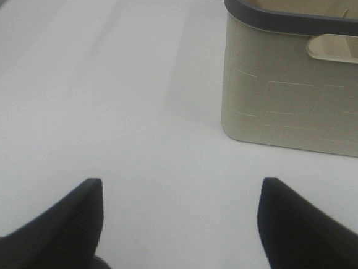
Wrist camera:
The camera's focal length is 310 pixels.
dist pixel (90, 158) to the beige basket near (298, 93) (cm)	27.1
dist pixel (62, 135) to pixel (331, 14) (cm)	51.1
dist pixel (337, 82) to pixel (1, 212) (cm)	39.9
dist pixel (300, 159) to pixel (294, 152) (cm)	1.3
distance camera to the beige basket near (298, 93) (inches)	13.1
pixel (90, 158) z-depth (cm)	41.7
